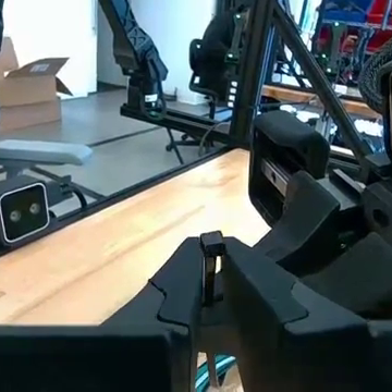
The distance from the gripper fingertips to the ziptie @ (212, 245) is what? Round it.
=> 1 centimeter
